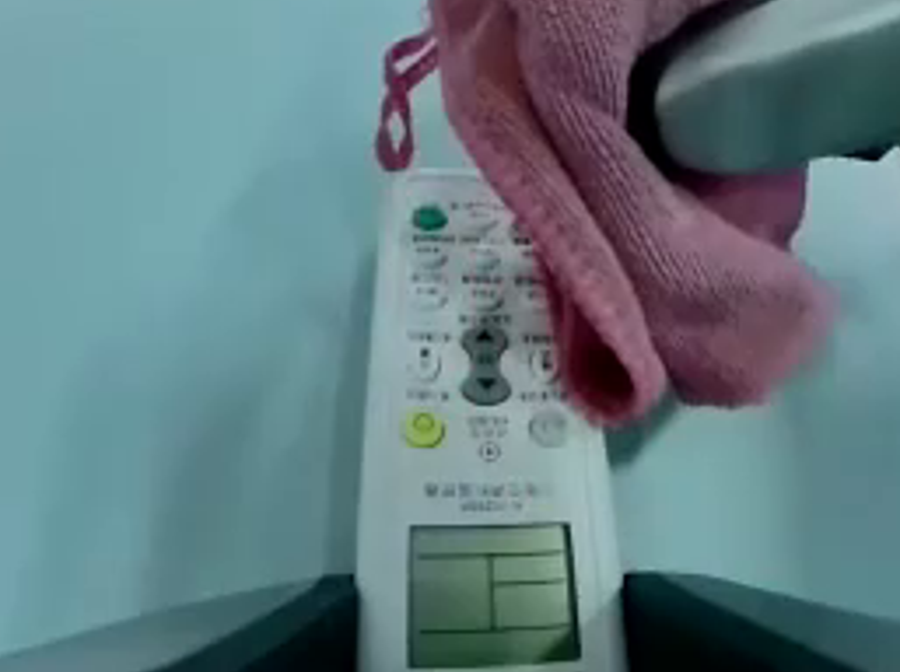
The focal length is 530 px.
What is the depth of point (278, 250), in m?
0.14
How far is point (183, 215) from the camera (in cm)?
13.8
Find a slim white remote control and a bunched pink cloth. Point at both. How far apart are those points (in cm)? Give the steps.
Slim white remote control: at (485, 491), depth ~ 9.4 cm
Bunched pink cloth: at (600, 106), depth ~ 9.7 cm
Difference in the image plane ~ 7.6 cm
Depth difference = 9.7 - 9.4 = 0.3 cm
Straight-line distance = sqrt(difference in the image plane**2 + depth difference**2) = sqrt(7.6**2 + 0.3**2) = 7.6 cm
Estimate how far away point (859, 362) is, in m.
0.14
